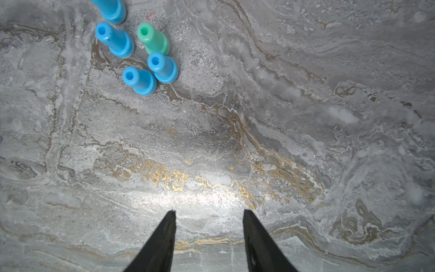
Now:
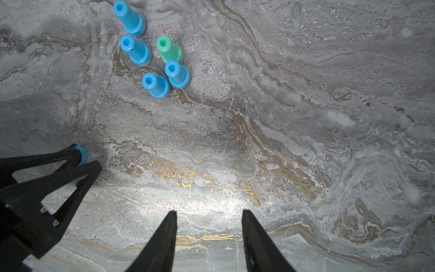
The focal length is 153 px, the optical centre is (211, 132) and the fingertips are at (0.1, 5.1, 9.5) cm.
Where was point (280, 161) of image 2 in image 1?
[277, 162]
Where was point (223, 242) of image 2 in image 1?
[218, 246]
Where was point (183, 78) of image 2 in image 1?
[170, 72]
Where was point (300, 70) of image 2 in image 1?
[300, 61]
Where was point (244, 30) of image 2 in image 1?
[238, 16]
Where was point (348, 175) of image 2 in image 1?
[348, 175]
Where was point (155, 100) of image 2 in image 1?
[141, 96]
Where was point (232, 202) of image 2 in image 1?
[227, 206]
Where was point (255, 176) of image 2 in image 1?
[250, 177]
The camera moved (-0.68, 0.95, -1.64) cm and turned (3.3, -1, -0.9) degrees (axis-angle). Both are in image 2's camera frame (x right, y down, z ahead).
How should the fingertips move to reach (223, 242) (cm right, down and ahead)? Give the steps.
Match in image 1: (218, 246)
Lens distortion: small
With the camera's turn undone = (218, 246) rotated by (-3.3, 1, 0.9) degrees = (219, 261)
Disparity in y = 261 - 242 = 19 px
Pixels from centre = 261 - 132 = 129 px
Depth = (focal length × move down - pixels from centre × move ahead) / disparity = (153 × 0.95 - 129 × (-1.64)) / 19 = (145.35 - (-211.56)) / 19 = 356.91 / 19 = 18.8 cm
Right of the camera ≈ 1.6 cm
Down from the camera ≈ 12.6 cm
Offset = (right, down, depth) - fingertips = (1.6, 12.6, 18.8) - (0.1, 5.1, 9.5) = (1.5, 7.5, 9.3) cm
Between the fingers? no
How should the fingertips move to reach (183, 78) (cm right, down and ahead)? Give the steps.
Match in image 1: (170, 72)
Lens distortion: small
With the camera's turn undone = (170, 72) rotated by (-3.3, 1, 0.9) degrees = (175, 82)
Disparity in x = 175 - 183 = -8 px, too small to triangulate
Depth ≈ 18.1 cm
Right of the camera ≈ -3.3 cm
Down from the camera ≈ -6.0 cm
Offset = (right, down, depth) - fingertips = (-3.3, -6.0, 18.1) - (0.1, 5.1, 9.5) = (-3.4, -11.1, 8.6) cm
Between the fingers? no
